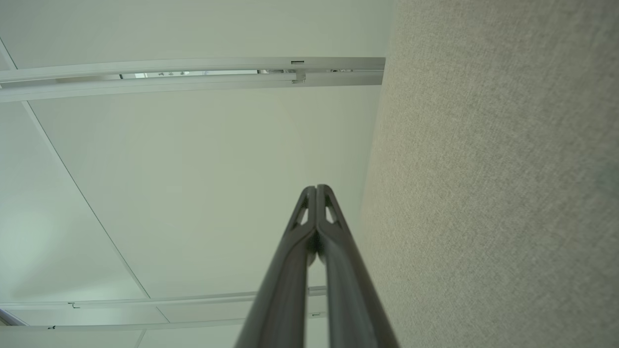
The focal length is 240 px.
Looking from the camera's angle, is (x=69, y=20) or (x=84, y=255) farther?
(x=84, y=255)

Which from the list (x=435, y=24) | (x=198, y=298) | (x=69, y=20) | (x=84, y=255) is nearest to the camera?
(x=435, y=24)

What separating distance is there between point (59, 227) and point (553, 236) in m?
1.174

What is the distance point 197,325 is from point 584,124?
132.8 cm

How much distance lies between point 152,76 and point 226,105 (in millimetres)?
193

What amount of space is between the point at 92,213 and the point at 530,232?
104.6 centimetres

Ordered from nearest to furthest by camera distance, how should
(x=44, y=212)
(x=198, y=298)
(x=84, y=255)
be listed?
1. (x=44, y=212)
2. (x=84, y=255)
3. (x=198, y=298)

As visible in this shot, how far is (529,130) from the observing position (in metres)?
0.123

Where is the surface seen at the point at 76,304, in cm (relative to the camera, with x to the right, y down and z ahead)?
(-98.1, 55.1, 98.0)

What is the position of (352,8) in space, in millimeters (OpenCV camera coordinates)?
(104, -396, 573)

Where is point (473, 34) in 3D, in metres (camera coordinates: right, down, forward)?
(0.109, -0.093, 0.157)

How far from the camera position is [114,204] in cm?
76.6

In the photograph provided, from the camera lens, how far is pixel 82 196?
0.736 m

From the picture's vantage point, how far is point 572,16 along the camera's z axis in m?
0.098

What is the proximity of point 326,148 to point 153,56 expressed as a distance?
52.1 centimetres

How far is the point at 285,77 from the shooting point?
0.640 meters

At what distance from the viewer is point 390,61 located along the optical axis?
32.0 centimetres

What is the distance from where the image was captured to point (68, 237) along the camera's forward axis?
0.803 metres

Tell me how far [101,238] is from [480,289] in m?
1.065

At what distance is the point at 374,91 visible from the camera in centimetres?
66.9

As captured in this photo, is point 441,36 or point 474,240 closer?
point 474,240

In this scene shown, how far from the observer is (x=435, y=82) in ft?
0.672

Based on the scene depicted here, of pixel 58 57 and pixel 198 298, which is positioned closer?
pixel 58 57
